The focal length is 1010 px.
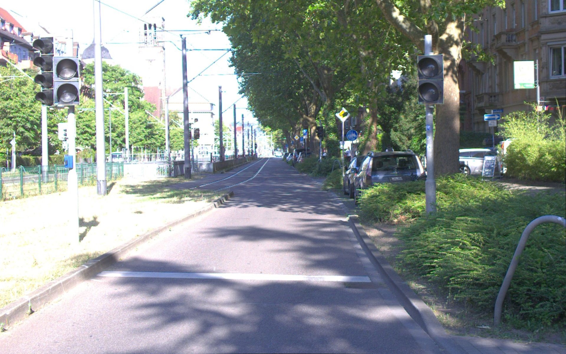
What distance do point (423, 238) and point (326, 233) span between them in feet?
17.4

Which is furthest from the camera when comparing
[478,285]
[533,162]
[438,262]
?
[533,162]

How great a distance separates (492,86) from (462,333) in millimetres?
68421

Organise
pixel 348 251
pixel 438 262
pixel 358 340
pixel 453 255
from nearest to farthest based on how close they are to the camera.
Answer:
pixel 358 340
pixel 453 255
pixel 438 262
pixel 348 251

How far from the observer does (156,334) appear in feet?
27.6

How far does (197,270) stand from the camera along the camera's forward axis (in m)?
12.6

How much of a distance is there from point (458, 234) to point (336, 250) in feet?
12.2

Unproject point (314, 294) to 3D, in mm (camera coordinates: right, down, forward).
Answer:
(355, 1275, 10723)

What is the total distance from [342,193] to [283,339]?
24.4 m

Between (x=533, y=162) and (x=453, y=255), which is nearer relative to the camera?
(x=453, y=255)

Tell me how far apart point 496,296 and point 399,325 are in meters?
0.94

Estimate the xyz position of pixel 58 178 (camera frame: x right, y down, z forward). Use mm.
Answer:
(-8325, 175, 37814)

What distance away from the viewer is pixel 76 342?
26.1ft

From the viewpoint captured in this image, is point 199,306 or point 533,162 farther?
point 533,162

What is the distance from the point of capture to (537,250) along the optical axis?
30.3ft

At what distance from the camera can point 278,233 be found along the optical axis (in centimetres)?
1775

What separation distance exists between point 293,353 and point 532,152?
32.3 m

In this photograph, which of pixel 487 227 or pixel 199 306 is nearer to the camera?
pixel 199 306

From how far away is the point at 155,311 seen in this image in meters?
9.55

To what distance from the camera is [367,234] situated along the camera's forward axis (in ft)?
58.2

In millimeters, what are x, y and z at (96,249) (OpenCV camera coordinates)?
(-2423, 993, 13287)

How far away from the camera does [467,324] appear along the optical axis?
29.5 feet

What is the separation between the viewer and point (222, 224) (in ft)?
63.2
